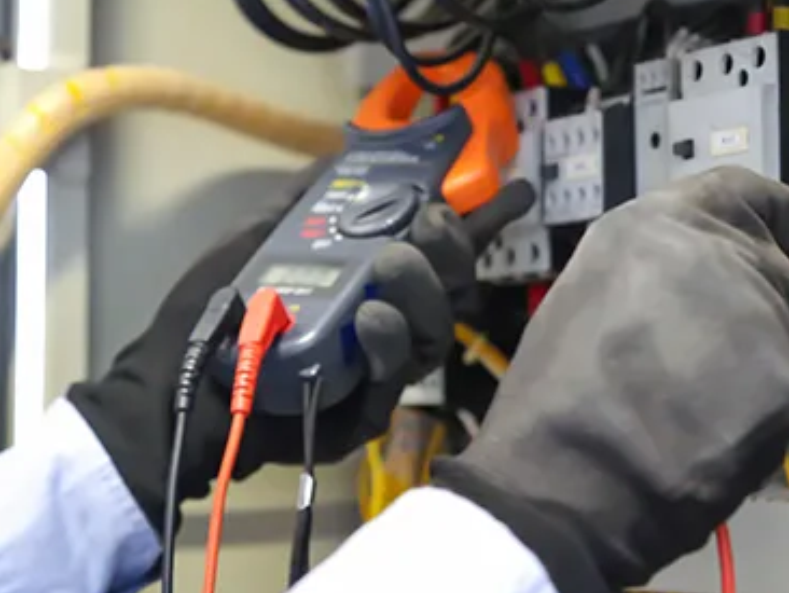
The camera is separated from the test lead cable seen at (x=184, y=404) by 89.0 centimetres.
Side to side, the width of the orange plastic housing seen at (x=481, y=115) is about 7.2 centimetres.
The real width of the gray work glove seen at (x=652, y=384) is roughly 9.2 centimetres.
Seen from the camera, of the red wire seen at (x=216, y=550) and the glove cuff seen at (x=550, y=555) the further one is the red wire.
